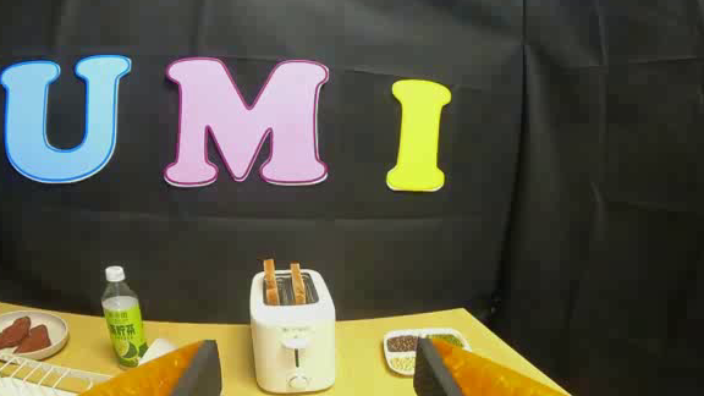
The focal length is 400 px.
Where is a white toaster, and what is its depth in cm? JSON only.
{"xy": [292, 333], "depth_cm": 50.2}
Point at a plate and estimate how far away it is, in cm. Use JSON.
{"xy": [58, 340], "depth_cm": 55.2}
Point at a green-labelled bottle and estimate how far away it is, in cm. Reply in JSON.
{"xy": [125, 317], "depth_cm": 51.6}
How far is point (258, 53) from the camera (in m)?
0.787
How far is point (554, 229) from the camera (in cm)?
93.9
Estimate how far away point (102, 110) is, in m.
0.713
